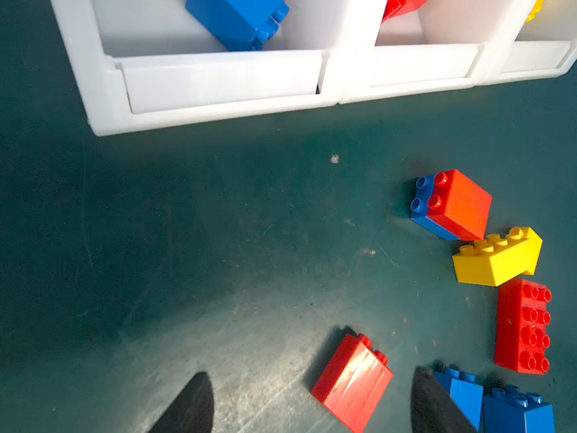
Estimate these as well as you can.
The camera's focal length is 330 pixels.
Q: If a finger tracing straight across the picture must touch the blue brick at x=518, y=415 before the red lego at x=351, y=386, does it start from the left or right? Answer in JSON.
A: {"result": "right"}
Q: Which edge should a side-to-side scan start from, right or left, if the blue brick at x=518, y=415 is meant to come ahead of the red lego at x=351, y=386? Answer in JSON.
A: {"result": "right"}
